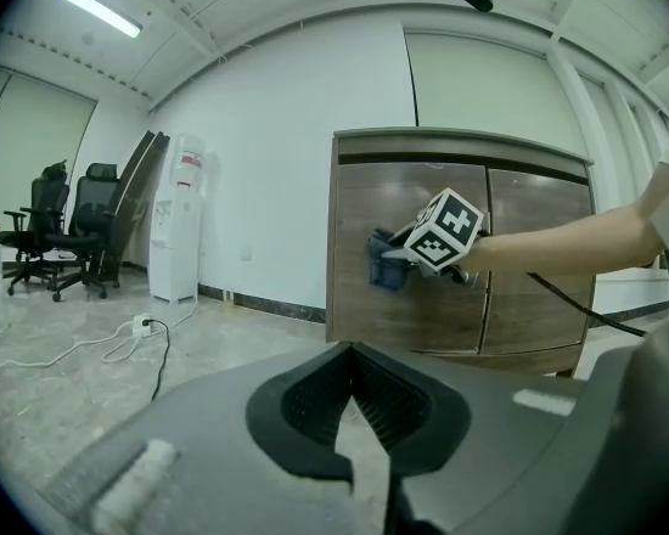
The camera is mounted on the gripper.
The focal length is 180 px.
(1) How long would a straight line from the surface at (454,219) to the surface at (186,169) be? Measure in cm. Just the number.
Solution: 169.0
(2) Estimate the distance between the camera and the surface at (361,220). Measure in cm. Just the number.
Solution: 40.6
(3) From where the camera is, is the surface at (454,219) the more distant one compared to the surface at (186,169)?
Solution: no
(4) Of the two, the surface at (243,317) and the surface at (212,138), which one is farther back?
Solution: surface at (212,138)
